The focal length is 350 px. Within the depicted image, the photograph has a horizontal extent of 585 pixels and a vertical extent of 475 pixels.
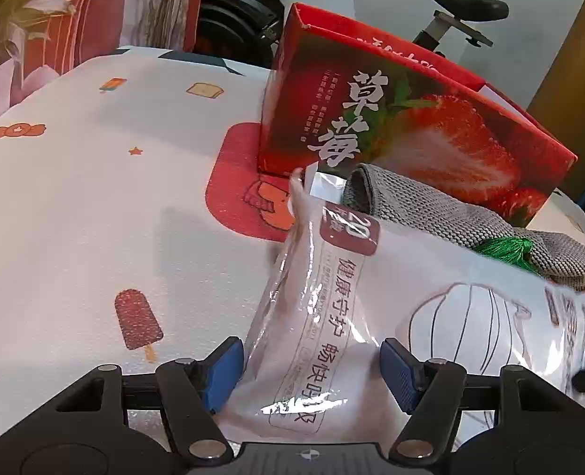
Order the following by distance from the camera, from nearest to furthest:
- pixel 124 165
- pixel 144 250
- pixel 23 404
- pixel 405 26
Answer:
pixel 23 404
pixel 144 250
pixel 124 165
pixel 405 26

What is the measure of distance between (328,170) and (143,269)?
16.7 cm

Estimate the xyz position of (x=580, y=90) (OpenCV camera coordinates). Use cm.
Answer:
(69.4, -38.1, 59.4)

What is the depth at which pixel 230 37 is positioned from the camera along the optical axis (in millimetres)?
863

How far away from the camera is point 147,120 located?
1.015 feet

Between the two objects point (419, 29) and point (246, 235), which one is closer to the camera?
point (246, 235)

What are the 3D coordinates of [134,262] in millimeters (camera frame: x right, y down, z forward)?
(-92, 13, 191)

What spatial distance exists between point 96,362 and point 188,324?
0.05 meters

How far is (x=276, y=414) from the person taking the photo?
126 mm

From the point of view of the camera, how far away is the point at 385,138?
26.7cm

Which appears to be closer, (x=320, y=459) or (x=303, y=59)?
(x=320, y=459)

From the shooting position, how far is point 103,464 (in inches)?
1.88

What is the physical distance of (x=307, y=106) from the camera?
0.819ft

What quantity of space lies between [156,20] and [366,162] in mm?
557

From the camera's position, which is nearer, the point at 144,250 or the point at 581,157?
the point at 144,250

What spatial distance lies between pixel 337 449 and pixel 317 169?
0.25 metres

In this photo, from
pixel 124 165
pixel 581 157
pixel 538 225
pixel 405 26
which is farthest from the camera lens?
pixel 405 26

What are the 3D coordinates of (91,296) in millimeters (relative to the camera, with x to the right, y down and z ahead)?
(-109, 30, 166)

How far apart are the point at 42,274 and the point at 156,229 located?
80mm

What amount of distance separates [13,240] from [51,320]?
7.1 cm

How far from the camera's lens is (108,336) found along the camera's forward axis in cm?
15.4

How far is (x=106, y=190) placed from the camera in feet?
0.75

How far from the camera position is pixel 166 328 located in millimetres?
167
